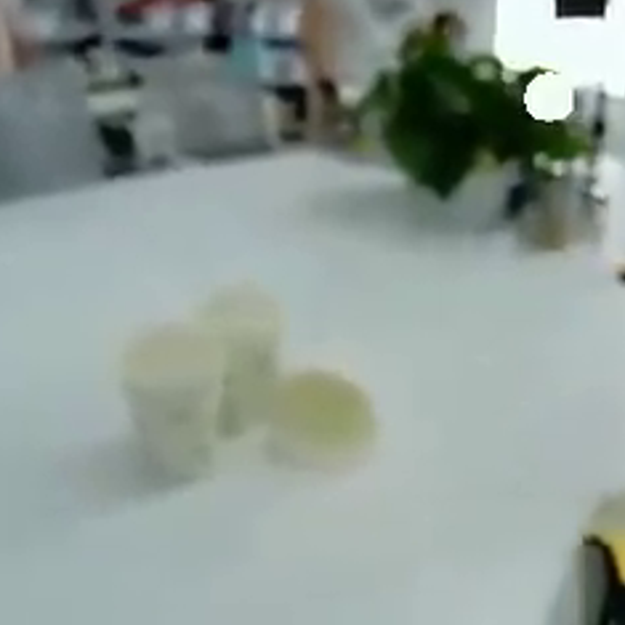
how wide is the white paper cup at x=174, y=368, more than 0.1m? No
